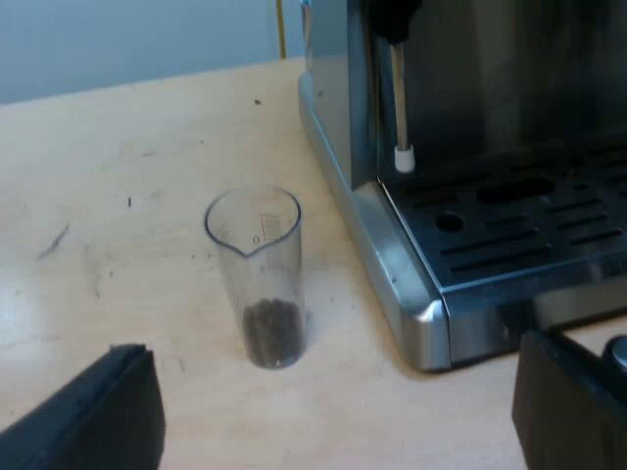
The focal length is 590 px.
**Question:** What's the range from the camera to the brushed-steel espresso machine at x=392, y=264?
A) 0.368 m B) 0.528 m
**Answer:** A

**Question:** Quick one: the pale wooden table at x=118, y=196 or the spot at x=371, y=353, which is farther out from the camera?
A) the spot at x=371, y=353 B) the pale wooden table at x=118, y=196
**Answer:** B

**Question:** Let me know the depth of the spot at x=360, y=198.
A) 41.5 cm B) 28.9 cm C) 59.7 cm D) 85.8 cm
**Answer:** A

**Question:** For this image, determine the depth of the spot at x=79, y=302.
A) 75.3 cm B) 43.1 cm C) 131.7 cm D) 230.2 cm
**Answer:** B

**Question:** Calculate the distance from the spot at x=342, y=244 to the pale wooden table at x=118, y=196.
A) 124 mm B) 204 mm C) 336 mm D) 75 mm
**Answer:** B

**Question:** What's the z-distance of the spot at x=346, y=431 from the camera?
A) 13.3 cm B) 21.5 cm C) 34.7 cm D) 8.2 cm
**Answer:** C

